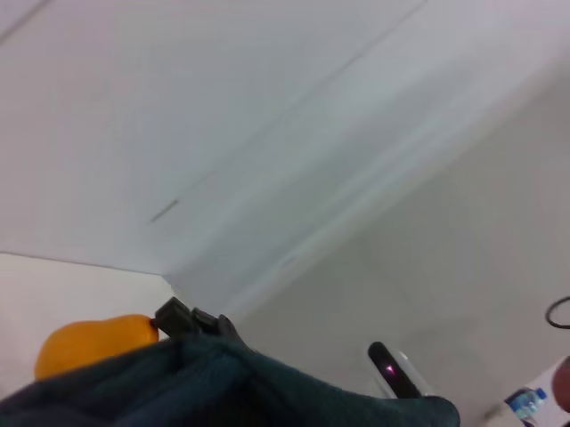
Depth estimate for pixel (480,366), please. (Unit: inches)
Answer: 64.2 inches
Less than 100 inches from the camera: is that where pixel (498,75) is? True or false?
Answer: true
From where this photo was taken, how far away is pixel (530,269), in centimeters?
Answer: 161.8 centimeters
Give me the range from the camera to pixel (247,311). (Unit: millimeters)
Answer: 1604 millimeters
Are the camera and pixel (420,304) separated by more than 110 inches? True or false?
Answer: false
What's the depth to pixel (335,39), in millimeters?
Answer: 618 millimeters
